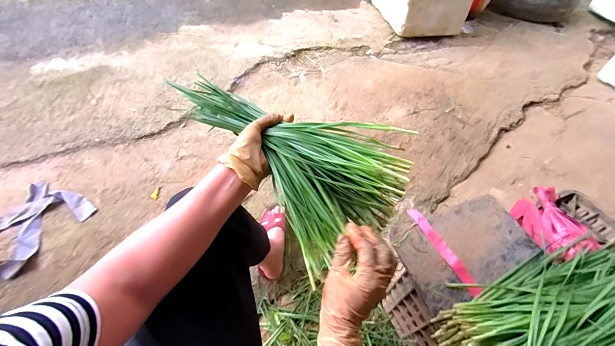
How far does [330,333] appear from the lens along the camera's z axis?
310 mm

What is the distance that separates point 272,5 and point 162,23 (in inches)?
24.80

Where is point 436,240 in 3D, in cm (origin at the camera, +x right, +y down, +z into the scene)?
(25.3, 13.2, 53.6)

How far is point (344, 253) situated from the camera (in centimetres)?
33.8

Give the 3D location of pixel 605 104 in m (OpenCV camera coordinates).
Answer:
(1.290, -0.297, 1.188)

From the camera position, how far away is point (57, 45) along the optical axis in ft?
4.385

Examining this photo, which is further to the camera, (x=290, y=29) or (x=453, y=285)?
(x=290, y=29)

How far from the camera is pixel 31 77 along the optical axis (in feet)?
3.651

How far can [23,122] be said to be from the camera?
0.953 metres

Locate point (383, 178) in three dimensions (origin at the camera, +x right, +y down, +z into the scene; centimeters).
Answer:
(9.4, 0.7, 34.0)

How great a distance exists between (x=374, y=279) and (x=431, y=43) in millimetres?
1456

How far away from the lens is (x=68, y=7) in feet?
5.325

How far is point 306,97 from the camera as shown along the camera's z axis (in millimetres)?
1124

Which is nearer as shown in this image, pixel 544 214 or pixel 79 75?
pixel 544 214

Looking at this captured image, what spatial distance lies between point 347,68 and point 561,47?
3.755 ft

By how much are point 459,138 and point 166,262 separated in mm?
1052

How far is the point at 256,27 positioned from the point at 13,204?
122.0 centimetres

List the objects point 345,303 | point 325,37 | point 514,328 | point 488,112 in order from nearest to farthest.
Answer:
1. point 345,303
2. point 514,328
3. point 488,112
4. point 325,37

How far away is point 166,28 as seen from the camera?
1462 mm

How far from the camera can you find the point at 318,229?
36.7 centimetres

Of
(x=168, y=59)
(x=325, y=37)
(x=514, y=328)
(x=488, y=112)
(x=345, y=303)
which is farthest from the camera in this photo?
(x=325, y=37)

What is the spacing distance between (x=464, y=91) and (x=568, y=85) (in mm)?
537

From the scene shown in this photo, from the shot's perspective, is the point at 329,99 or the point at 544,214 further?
the point at 329,99
